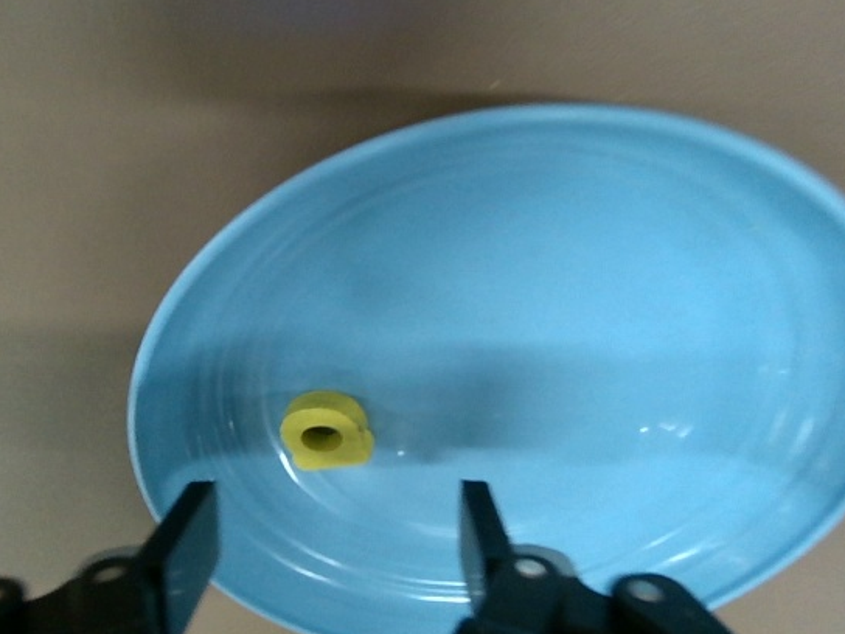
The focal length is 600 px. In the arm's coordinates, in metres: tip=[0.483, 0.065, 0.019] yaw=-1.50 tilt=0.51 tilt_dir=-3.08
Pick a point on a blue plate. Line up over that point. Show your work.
Blue plate: pixel (594, 311)
Going straight down, the gripper lands at: (341, 455)
Error right in the picture ≈ 0.069 m
Error up in the picture ≈ 0.045 m
Picture right, in the arm's axes = (cos(yaw), sin(yaw)) = (cos(-1.50), sin(-1.50)) = (0.071, -0.997)
Picture up, in the arm's axes = (-sin(yaw), cos(yaw)) = (0.997, 0.071)
Move = error right · picture right + error up · picture up = 0.069 · (0.071, -0.997) + 0.045 · (0.997, 0.071) = (0.050, -0.066) m
New position = tip + move = (0.483, 0.065) + (0.050, -0.066) = (0.533, -0.001) m
Distance to move = √(0.050² + (-0.066)²) = 0.083 m
Lined up before moving (within 0.02 m)? 0.083 ≥ 0.02, so no
